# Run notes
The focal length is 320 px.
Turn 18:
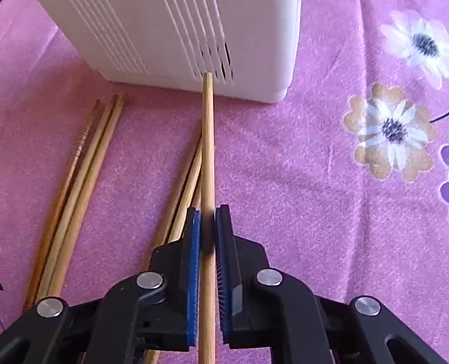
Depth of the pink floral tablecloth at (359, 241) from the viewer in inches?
About 6.1 in from the camera.
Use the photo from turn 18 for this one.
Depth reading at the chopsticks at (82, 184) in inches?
The depth is 7.2 in.
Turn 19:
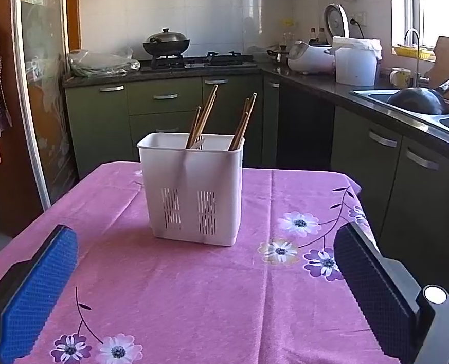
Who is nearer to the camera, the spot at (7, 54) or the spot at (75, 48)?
It looks like the spot at (7, 54) is nearer.
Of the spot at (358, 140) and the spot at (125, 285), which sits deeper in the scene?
That's the spot at (358, 140).
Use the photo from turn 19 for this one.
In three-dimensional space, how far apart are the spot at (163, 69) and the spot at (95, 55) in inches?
Estimated: 18.4 in.
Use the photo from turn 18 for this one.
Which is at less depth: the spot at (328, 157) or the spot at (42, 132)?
That would be the spot at (328, 157).
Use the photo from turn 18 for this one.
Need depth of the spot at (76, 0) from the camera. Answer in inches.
Roughly 4.7 in.
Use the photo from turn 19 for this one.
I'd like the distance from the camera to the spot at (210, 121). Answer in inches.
80.0 in or so.
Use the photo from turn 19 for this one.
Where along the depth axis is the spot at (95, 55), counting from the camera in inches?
Looks like 71.2 in.
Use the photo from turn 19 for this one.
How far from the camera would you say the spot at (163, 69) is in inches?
Depth: 74.0 in.
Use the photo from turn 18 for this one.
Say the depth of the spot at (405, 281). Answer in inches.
5.7 in, roughly.
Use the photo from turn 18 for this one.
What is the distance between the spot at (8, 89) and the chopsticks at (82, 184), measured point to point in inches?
About 5.4 in.
